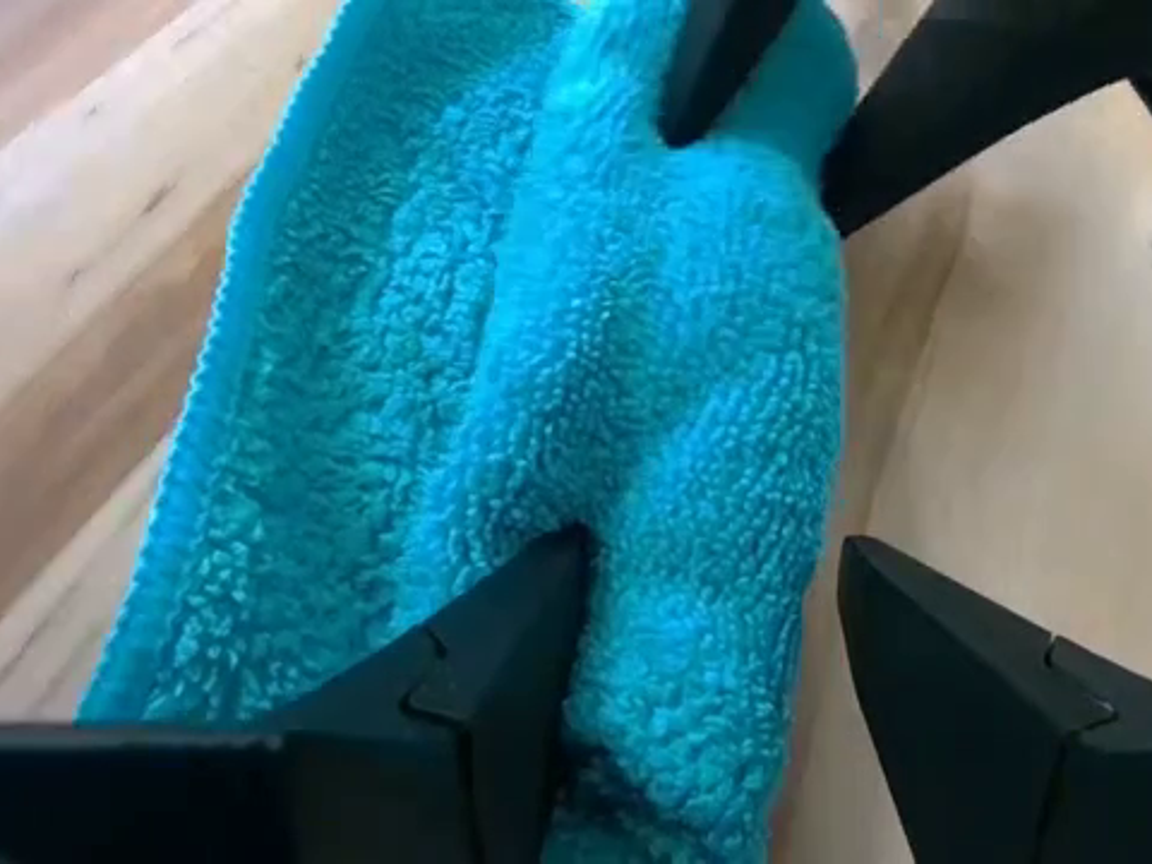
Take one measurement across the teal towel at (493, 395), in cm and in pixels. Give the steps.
Physical span ≈ 8.6 cm
Edge pixels: (204, 344), (835, 456)
Apparent span = √((835 - 204)² + (456 - 344)²) = 641 px
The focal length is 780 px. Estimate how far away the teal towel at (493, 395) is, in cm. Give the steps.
Depth = focal length × physical span / apparent span = 780 × 8.6 / 641 = 10.5 cm
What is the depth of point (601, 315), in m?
0.107
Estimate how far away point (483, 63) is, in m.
0.128
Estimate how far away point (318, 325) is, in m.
0.108
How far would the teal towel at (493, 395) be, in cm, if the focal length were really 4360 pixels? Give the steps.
Depth = focal length × physical span / apparent span = 4360 × 8.6 / 641 = 58.5 cm
